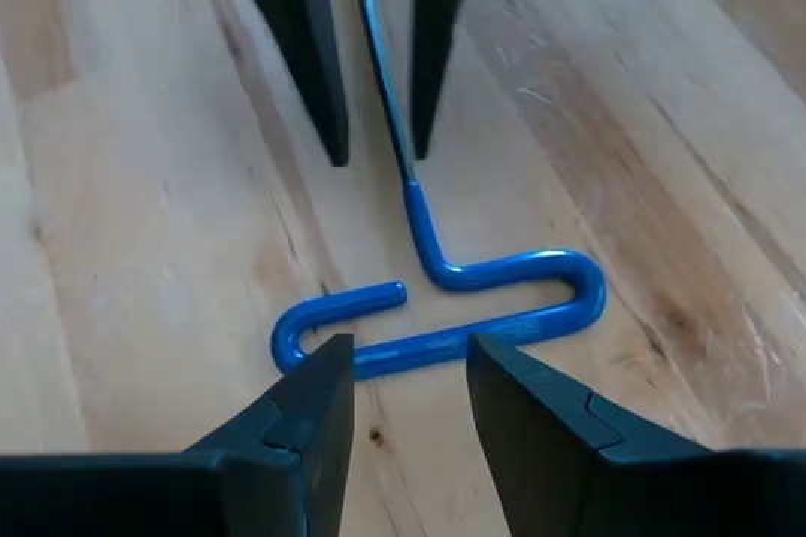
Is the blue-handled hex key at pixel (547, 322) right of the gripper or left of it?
right
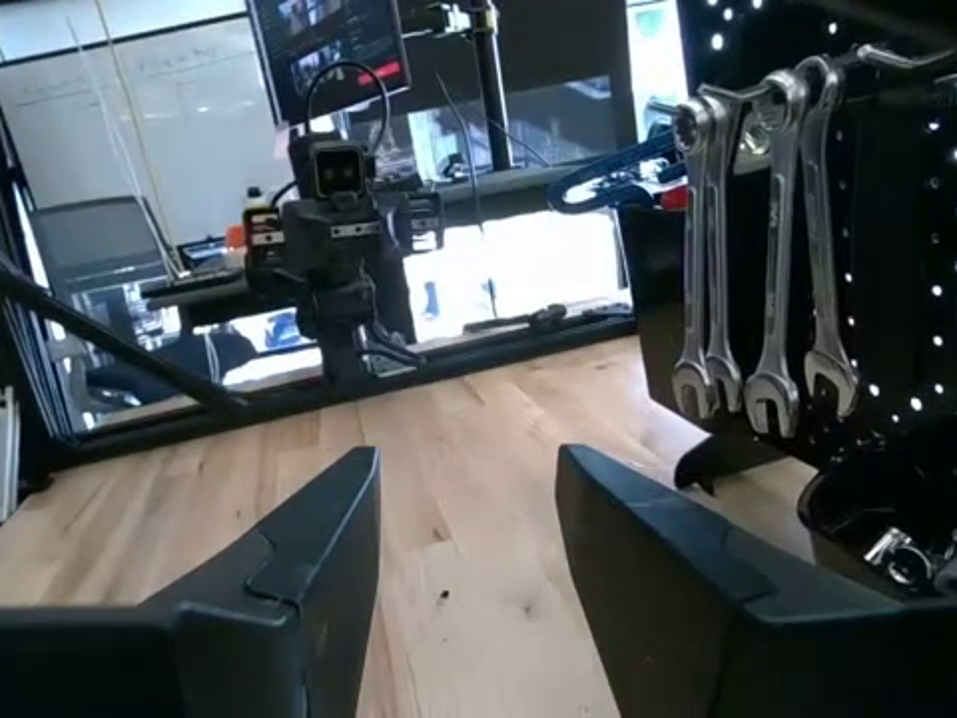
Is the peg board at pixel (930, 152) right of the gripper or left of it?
right
